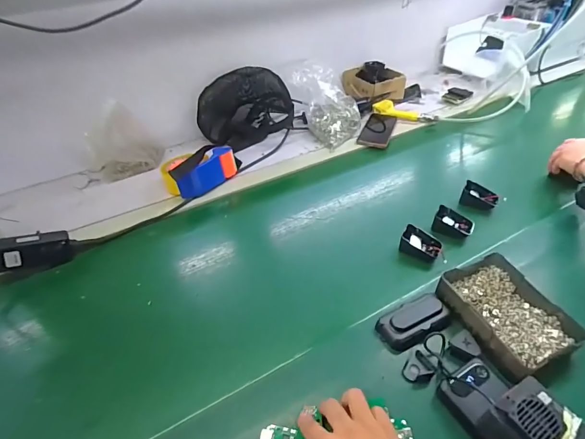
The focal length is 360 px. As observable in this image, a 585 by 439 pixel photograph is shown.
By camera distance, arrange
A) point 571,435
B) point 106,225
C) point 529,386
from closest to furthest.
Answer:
point 571,435
point 529,386
point 106,225

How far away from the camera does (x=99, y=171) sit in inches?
35.55

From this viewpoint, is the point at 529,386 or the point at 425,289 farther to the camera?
the point at 425,289

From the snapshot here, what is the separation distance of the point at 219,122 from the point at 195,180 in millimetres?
282

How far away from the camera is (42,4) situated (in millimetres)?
584

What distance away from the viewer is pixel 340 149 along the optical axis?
92.2cm

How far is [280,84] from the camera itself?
2.921 feet

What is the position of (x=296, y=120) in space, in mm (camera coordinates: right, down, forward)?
(12, -284, 1035)

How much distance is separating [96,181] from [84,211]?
0.369 feet

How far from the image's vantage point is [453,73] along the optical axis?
125.5 centimetres

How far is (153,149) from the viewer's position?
0.900 m

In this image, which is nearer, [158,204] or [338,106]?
[158,204]

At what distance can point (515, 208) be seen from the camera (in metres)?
1.308

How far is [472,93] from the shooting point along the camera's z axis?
1.141m

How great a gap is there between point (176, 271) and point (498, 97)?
105.4 cm

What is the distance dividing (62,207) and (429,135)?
36.75 inches

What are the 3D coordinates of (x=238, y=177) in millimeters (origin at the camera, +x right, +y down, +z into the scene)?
(-125, -97, 839)

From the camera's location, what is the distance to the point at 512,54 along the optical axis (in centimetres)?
103.7

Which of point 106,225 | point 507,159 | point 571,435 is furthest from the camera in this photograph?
point 507,159

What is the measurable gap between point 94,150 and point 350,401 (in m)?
0.771

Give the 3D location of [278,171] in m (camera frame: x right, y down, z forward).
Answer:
(-0.033, -0.118, 0.884)

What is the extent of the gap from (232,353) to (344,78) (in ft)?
3.026

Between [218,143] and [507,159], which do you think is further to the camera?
[507,159]
